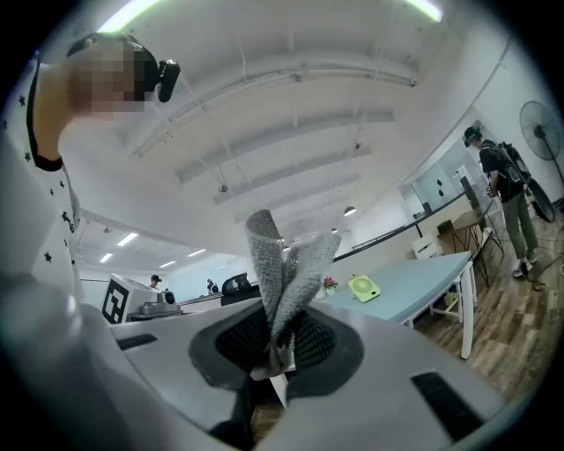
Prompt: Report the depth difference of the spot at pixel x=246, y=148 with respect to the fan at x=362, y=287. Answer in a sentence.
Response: Behind the fan at x=362, y=287, at a greater camera distance, sits the spot at pixel x=246, y=148, by 1.80 m.

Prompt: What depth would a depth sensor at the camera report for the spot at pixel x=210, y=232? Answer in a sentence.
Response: Seen from the camera, the spot at pixel x=210, y=232 lies at a depth of 3.44 m.

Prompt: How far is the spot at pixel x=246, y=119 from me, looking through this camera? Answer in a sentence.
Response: The estimated depth of the spot at pixel x=246, y=119 from the camera is 1.94 m.

